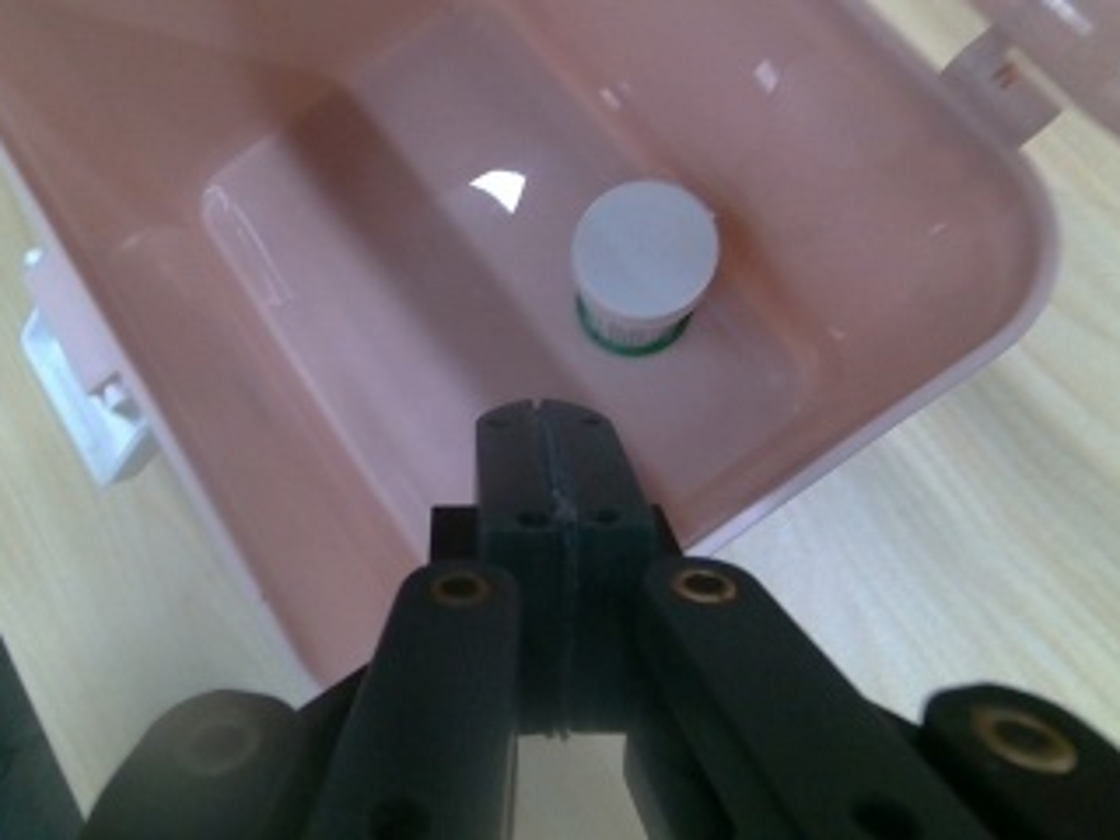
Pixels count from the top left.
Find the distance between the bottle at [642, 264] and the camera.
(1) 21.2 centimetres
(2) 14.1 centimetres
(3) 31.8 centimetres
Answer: 1
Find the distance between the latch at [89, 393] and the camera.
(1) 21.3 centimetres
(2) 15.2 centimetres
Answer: 2
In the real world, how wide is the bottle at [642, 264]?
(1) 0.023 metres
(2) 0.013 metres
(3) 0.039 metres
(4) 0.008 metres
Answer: 3
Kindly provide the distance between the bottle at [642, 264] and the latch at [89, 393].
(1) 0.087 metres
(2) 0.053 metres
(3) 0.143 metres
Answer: 3
